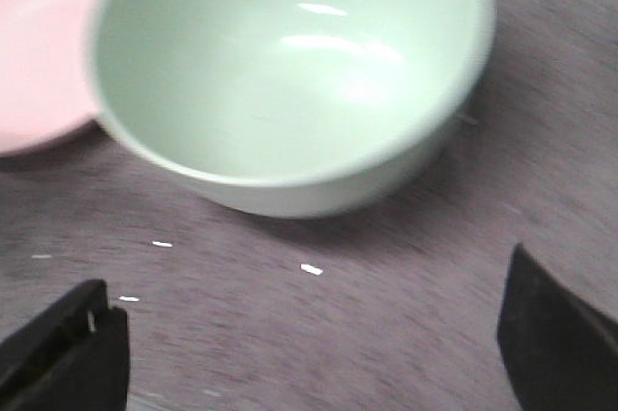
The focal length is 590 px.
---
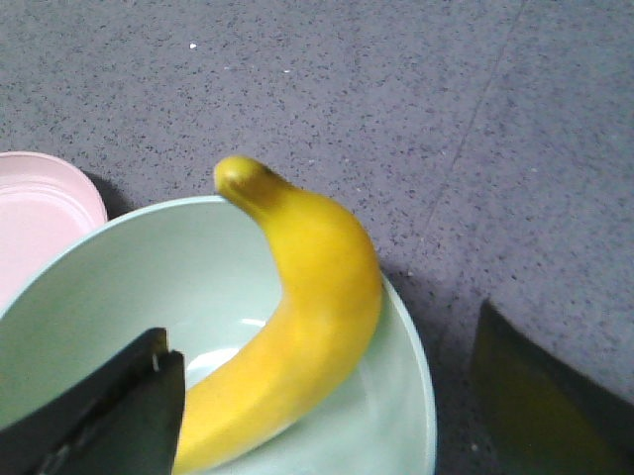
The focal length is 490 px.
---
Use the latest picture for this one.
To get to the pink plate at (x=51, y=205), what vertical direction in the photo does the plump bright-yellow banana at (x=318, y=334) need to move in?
up
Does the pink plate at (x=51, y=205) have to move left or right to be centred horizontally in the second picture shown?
right
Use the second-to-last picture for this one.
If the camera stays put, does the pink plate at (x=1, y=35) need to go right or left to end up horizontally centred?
right
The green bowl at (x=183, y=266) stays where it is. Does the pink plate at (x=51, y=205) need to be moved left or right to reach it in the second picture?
right
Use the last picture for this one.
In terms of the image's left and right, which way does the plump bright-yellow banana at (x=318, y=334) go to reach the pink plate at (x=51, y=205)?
left
